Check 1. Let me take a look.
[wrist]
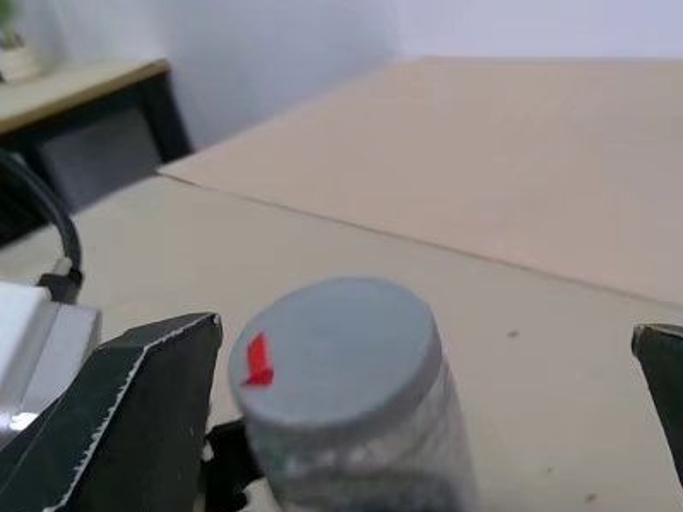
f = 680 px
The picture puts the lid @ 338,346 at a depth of 176mm.
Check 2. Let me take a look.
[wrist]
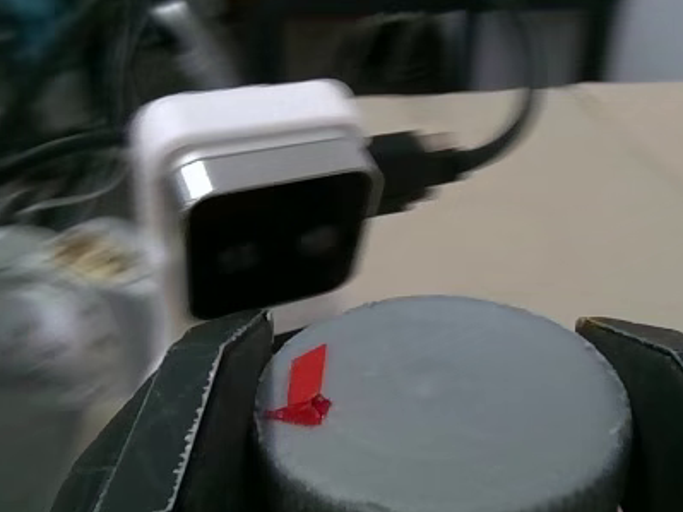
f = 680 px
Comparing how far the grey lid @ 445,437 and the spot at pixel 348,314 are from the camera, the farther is the spot at pixel 348,314.
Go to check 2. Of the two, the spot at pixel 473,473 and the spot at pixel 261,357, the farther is the spot at pixel 261,357.
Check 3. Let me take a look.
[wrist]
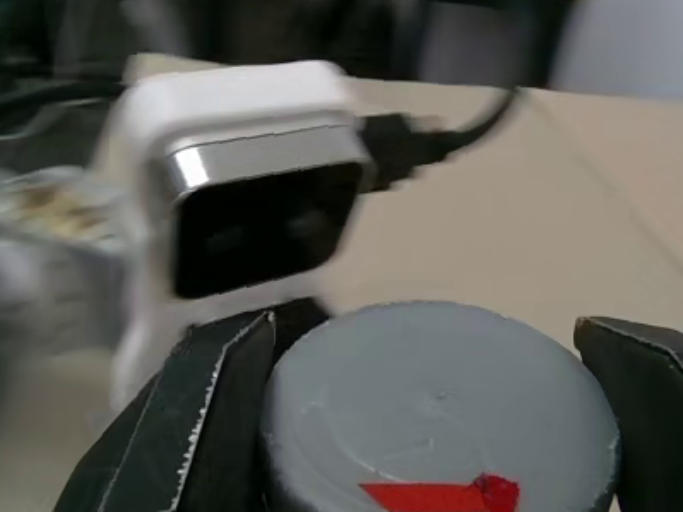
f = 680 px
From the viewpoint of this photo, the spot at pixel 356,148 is 130mm away.
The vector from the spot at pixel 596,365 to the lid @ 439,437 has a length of 28mm.
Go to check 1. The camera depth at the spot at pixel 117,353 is 76mm.
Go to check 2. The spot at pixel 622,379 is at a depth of 83mm.
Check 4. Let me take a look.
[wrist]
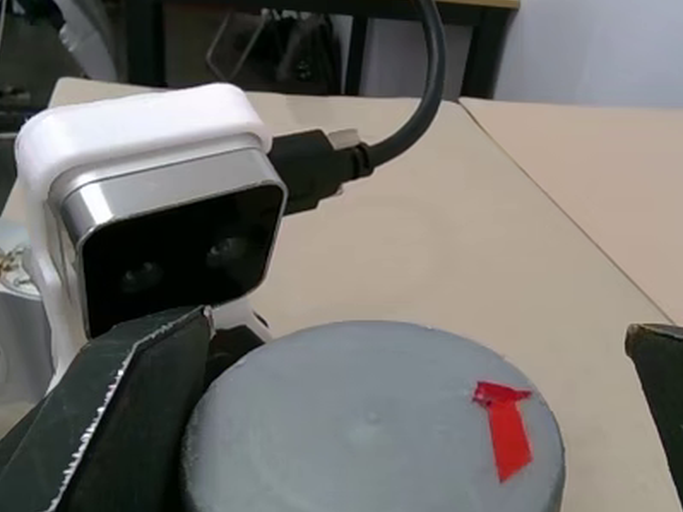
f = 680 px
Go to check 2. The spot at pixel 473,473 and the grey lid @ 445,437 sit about 6mm from each other.
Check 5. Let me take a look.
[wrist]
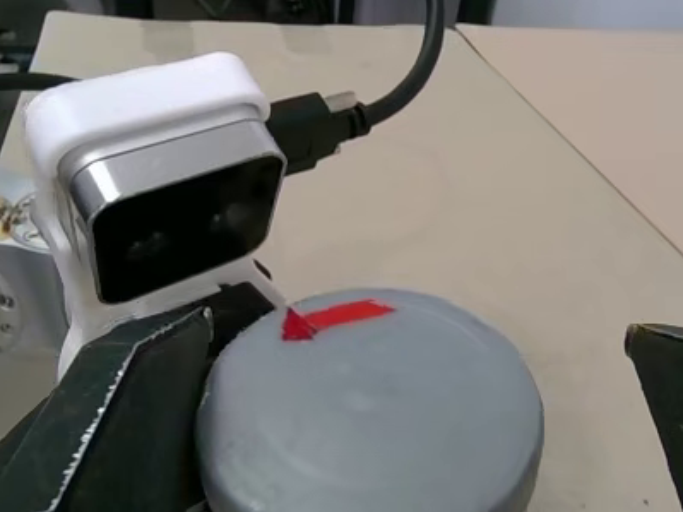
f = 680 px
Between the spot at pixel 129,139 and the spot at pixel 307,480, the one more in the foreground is the spot at pixel 307,480.
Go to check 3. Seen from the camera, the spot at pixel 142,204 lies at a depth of 127mm.
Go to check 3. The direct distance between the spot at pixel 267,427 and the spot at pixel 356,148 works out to 64mm.
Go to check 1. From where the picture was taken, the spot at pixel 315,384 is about 166mm away.
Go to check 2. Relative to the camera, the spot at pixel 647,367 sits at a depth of 78mm.
